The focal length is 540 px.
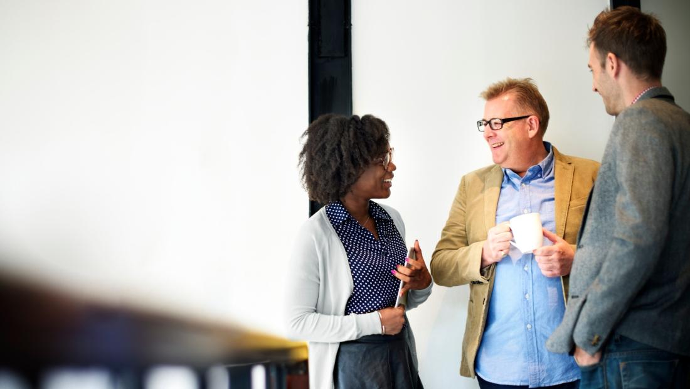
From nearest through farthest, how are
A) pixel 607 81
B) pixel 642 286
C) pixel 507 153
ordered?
pixel 642 286
pixel 607 81
pixel 507 153

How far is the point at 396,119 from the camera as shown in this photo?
2.53 metres

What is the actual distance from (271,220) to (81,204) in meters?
0.85

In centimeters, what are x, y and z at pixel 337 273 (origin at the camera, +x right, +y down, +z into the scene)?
(-3, 26, 176)

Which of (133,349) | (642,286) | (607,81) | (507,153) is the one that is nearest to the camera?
(642,286)

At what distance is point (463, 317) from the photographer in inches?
95.8

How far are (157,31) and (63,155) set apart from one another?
0.72 m

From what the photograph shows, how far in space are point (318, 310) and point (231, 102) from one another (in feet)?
3.93

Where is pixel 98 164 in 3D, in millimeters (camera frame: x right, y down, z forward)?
(-1122, -134, 2465)

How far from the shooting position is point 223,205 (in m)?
2.48

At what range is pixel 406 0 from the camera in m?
2.60

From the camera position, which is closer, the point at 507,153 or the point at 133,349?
the point at 507,153

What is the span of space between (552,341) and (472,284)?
661 mm

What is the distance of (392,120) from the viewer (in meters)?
2.52

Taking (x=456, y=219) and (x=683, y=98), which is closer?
(x=456, y=219)

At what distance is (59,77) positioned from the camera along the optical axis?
2490 mm

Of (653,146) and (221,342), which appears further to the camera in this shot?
(221,342)

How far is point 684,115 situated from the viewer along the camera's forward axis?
139 cm

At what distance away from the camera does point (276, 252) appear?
2.47 m

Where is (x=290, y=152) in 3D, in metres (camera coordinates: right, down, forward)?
(-0.25, -0.19, 2.51)

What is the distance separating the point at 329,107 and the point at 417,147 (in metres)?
0.45

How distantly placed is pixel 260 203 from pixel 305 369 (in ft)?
2.55

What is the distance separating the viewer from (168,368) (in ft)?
7.97
